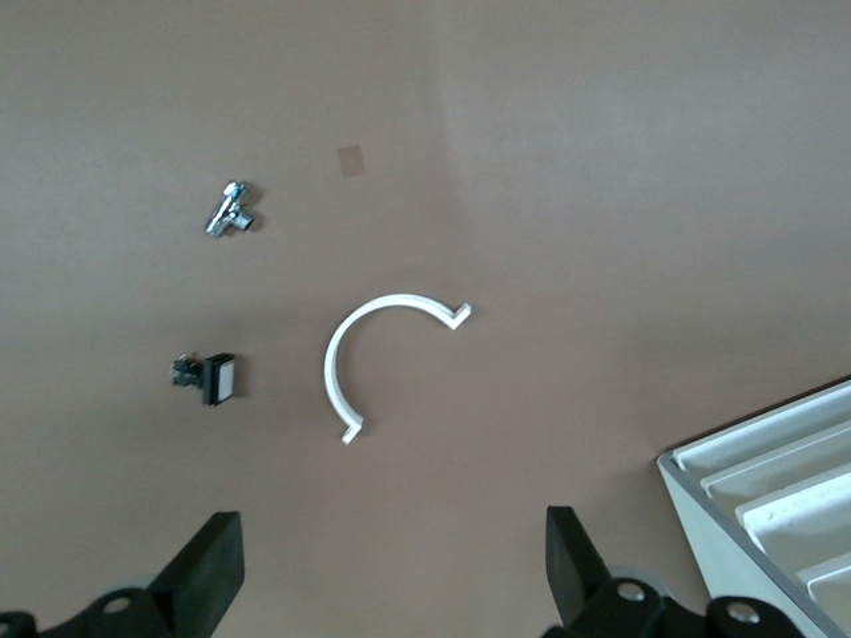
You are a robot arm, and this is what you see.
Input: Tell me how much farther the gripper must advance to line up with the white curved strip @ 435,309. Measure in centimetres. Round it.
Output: Approximately 38 cm
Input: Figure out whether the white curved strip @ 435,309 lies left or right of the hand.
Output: Right
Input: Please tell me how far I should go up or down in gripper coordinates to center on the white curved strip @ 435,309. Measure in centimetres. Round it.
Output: 5 cm up
